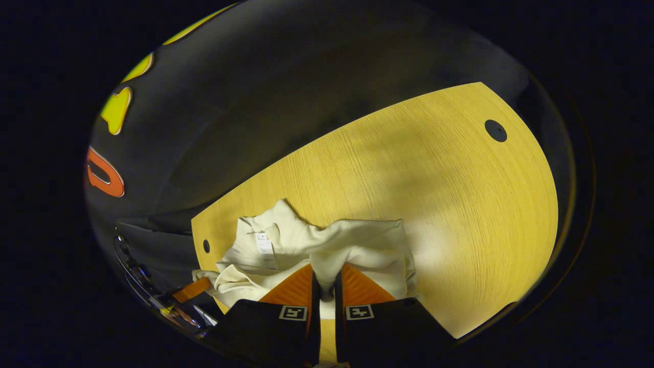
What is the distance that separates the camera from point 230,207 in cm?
37.9

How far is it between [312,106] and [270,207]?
0.776 ft

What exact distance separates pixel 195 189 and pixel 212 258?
26.3 centimetres

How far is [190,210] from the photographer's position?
1.408 feet

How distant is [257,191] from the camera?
0.35 metres

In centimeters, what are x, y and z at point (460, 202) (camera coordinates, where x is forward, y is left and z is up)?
(19.1, -20.7, -2.5)

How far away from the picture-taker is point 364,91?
0.23m

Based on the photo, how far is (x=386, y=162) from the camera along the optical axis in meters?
0.26

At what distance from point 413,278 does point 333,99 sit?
0.34 meters

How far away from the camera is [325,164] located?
11.75 inches

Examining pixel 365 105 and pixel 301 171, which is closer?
pixel 365 105

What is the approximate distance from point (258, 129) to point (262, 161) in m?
0.11

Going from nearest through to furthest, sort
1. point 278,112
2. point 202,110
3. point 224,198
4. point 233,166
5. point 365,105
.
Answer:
point 202,110, point 278,112, point 365,105, point 233,166, point 224,198

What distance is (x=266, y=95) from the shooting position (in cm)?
18.5

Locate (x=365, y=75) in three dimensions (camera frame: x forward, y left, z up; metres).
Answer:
(0.190, -0.057, 0.198)

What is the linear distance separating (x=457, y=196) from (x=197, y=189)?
0.57 metres

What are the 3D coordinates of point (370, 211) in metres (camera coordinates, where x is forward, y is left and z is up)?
(0.246, -0.067, -0.041)

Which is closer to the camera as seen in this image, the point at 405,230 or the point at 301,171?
the point at 405,230

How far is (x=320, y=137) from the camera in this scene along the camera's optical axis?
0.32m

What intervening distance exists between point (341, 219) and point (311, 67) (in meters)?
0.26

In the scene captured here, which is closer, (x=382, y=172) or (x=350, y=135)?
(x=382, y=172)

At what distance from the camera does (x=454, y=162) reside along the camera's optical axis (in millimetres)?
208

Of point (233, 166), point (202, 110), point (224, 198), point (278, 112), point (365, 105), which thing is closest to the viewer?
point (202, 110)
